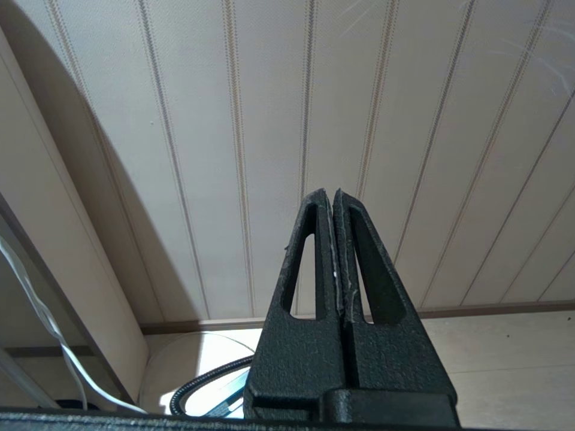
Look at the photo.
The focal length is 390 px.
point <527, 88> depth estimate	0.715 meters
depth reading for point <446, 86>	0.704 meters
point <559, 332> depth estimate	1.226 meters
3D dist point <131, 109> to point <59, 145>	0.169 meters
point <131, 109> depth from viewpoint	0.699 meters
